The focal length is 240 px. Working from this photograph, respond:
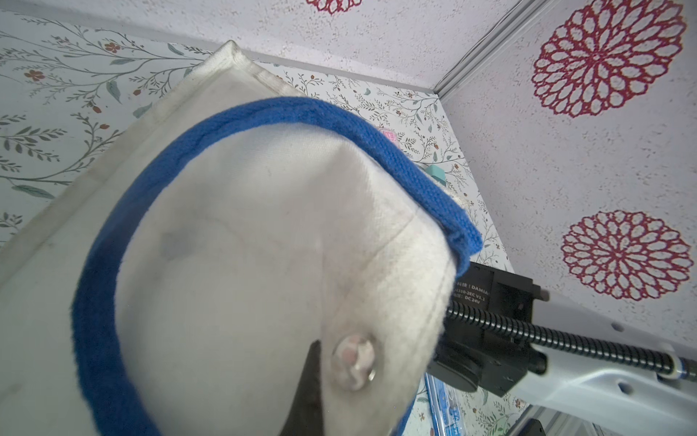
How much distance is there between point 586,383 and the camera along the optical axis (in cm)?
13.8

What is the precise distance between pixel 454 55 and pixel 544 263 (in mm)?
546

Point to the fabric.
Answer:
[245,226]

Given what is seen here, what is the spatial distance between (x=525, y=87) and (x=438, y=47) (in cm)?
23.1

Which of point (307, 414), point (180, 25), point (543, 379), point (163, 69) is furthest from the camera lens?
point (180, 25)

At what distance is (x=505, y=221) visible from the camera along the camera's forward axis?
663mm

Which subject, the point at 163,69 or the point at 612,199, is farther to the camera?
the point at 612,199

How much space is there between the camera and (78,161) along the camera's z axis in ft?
0.878

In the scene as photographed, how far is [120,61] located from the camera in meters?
0.321

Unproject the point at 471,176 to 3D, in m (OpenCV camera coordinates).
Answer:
(0.358, -0.095, 0.626)

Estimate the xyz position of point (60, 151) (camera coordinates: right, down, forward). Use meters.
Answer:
(-0.295, -0.066, 0.263)

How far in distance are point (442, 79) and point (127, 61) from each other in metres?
0.734

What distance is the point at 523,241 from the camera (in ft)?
2.082

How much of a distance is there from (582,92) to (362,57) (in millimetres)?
473

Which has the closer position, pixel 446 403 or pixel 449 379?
pixel 449 379

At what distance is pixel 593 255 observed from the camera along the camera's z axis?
0.529m

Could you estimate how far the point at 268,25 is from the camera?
1.432 ft

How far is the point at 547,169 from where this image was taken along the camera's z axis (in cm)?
57.8
